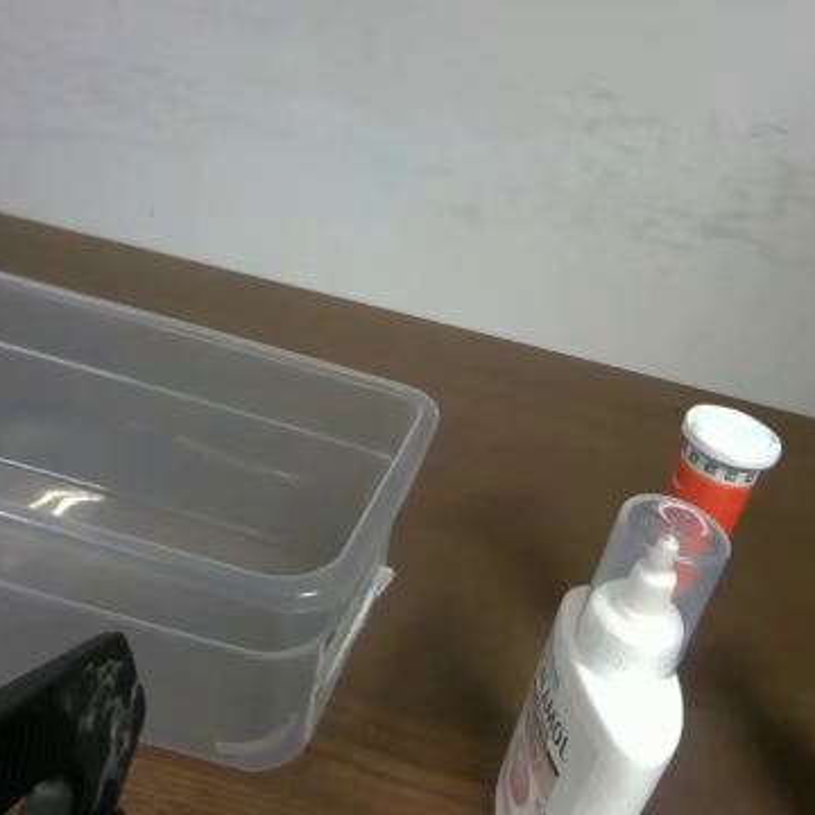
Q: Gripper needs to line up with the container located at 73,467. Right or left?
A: left
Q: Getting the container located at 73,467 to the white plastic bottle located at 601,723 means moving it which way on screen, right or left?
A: right
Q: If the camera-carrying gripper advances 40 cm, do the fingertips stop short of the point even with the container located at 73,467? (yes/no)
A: No.
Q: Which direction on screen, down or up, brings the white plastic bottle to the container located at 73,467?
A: up
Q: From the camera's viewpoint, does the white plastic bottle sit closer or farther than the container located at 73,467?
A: closer
